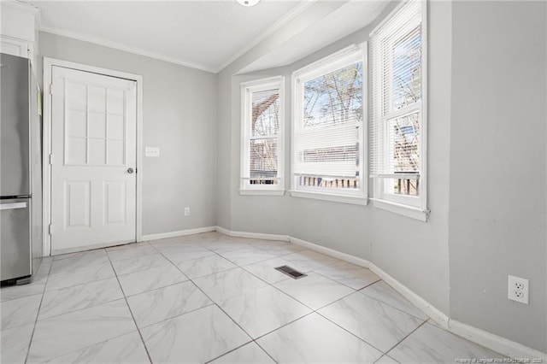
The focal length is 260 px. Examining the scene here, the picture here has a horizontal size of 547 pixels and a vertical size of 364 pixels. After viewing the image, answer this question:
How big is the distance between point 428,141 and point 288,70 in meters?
2.26

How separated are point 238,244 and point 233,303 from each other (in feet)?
5.14

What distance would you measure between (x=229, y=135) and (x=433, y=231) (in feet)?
9.83

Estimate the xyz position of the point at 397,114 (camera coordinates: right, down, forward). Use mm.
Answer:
(1033, -568, 2193)

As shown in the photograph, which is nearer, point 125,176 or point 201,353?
point 201,353

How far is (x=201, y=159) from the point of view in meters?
4.12

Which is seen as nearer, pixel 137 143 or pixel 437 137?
pixel 437 137

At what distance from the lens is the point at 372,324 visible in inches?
64.4

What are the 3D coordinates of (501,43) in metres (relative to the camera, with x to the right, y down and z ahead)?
(1.20, -0.73, 1.38)

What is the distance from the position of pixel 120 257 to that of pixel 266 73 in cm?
296

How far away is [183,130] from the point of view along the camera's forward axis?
3.93m

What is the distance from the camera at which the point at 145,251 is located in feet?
10.4

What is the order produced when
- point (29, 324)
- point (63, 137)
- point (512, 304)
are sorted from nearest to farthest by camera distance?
point (512, 304) < point (29, 324) < point (63, 137)

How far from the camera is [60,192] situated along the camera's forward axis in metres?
3.05

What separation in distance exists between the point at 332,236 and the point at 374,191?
75 cm

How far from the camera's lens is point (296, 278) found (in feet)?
7.68

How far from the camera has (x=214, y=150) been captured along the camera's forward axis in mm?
4242

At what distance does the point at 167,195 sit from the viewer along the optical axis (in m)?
3.82

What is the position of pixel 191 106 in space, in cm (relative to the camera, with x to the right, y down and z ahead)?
(-125, -115, 398)

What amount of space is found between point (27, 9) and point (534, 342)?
4600 mm

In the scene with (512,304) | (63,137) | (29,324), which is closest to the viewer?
(512,304)

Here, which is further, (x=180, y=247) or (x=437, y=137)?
(x=180, y=247)

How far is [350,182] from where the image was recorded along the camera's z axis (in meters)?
2.85
